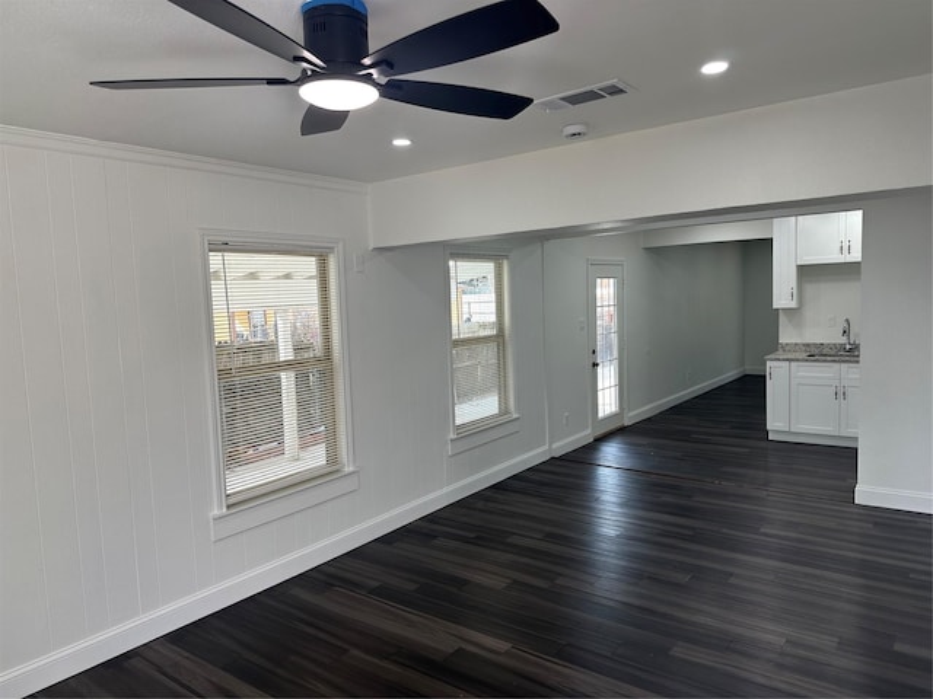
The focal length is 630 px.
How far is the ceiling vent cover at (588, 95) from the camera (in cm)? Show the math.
Opposite edges: (538, 106), (627, 85)
True size ≈ 37.7 cm
Apparent size = sqrt((627 - 538)^2 + (106 - 85)^2) = 91 px
Distance = focal length * true size / apparent size = 630 * 37.7 / 91 = 261.0 cm
